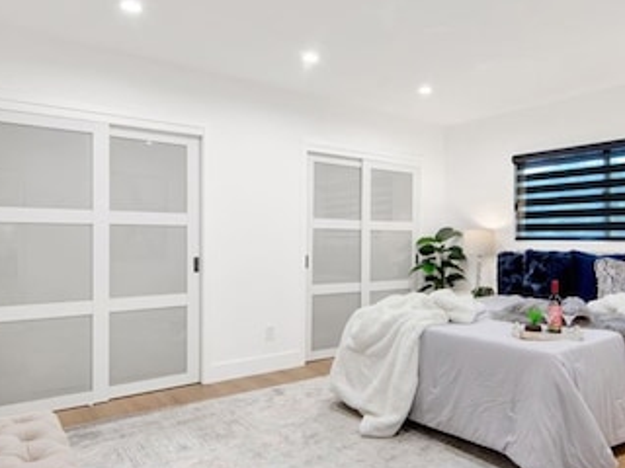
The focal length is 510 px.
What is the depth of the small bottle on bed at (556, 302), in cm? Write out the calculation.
Edges: (552, 279), (558, 332)
Actual span: about 31.4 cm
Span in the image = sqrt((558 - 552)^2 + (332 - 279)^2) = 53 px
Depth = focal length * actual span / span in the image = 510 * 31.4 / 53 = 302.2 cm
